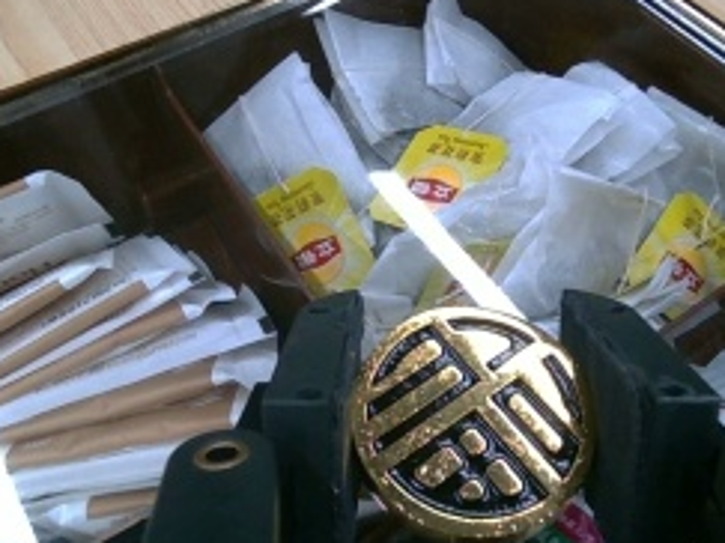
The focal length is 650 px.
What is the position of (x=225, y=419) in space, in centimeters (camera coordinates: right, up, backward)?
(-2.7, -2.9, -12.9)

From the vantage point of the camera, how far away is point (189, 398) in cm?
13.4

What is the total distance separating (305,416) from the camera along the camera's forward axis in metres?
0.067

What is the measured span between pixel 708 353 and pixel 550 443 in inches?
4.68

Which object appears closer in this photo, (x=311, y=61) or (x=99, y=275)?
(x=99, y=275)

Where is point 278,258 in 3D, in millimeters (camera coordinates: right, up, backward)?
(-18, 3, -142)

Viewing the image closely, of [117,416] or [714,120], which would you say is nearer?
[117,416]

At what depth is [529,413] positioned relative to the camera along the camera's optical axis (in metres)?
0.076

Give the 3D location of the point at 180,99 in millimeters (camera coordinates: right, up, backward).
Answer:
(-47, 45, -174)

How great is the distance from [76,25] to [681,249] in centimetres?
23.8

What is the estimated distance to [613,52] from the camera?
18.9 centimetres

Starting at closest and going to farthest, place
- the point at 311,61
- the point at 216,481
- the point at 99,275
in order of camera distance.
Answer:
1. the point at 216,481
2. the point at 99,275
3. the point at 311,61

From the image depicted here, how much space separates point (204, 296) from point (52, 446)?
0.148 feet

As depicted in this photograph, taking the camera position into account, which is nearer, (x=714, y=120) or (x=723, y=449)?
(x=723, y=449)

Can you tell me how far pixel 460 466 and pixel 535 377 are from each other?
1.5cm

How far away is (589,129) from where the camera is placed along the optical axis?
0.521ft

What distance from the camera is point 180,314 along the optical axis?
151 mm

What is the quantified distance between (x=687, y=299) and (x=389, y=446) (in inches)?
3.52

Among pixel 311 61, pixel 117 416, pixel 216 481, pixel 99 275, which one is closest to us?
pixel 216 481

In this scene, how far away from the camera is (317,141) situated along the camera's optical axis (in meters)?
0.167

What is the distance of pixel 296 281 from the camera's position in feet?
0.463

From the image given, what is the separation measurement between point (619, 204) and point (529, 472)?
0.092 metres

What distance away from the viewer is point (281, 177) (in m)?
0.168
